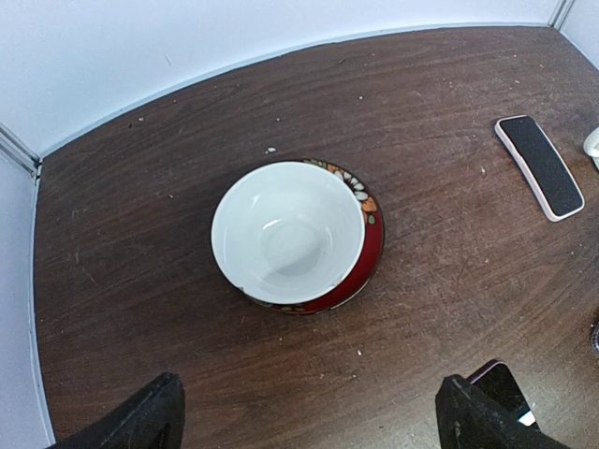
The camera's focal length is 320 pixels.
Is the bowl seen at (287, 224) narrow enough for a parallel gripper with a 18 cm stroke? Yes.
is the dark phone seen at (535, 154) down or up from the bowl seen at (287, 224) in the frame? Up.
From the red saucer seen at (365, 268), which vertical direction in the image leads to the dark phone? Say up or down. Up.
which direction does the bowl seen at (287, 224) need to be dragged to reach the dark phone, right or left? Right.
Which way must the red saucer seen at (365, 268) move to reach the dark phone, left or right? Right.
